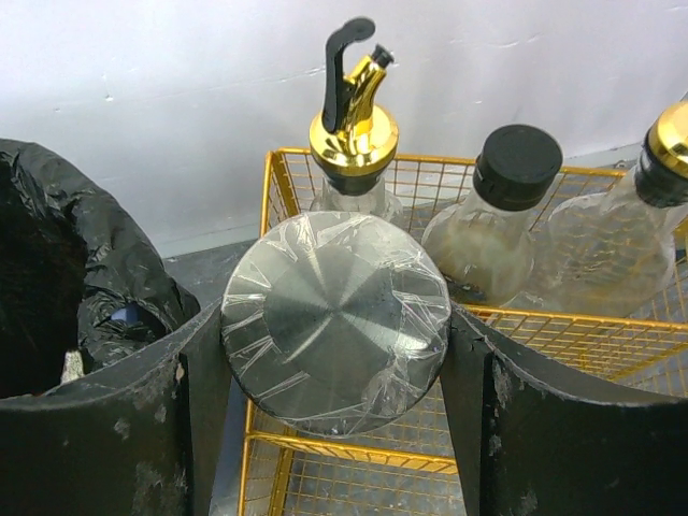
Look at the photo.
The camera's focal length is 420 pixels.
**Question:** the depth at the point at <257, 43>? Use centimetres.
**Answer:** 32.1 centimetres

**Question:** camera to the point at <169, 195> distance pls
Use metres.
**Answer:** 0.448 metres

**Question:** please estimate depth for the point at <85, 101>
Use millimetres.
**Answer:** 334 millimetres

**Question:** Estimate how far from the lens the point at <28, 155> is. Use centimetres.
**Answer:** 20.2 centimetres

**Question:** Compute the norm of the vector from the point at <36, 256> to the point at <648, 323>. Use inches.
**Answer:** 14.5 inches

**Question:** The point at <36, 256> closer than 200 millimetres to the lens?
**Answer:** no

